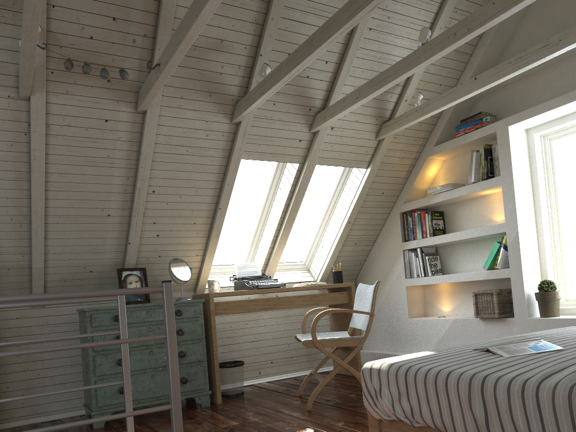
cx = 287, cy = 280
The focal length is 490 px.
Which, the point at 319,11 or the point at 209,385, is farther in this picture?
the point at 209,385

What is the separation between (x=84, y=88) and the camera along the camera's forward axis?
2681 millimetres

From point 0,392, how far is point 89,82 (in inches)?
84.4

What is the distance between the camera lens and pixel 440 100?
10.6ft

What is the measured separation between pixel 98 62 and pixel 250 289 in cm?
206

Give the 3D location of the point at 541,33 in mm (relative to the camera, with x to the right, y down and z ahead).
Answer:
(1732, -1683, 3373)

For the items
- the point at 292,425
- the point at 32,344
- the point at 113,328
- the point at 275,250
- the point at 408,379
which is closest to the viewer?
the point at 408,379

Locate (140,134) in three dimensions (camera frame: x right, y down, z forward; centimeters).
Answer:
(-89, -88, 299)

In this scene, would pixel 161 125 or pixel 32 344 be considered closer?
pixel 161 125

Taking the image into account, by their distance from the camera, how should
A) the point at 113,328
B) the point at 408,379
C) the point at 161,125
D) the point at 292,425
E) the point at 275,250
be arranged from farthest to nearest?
the point at 275,250 > the point at 113,328 > the point at 161,125 > the point at 292,425 > the point at 408,379

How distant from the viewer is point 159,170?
3208 millimetres

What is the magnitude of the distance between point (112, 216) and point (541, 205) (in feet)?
9.67

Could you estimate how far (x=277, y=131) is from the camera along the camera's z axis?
133 inches

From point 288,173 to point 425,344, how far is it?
1.83 metres

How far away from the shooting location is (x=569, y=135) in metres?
3.35

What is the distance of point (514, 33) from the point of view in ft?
11.6

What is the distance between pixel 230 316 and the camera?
4241mm

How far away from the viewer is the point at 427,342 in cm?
417

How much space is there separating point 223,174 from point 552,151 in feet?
7.56

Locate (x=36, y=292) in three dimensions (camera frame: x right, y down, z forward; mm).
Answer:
(-1731, 82, 3409)

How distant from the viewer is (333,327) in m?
4.50

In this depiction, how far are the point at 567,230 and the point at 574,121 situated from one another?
2.39ft
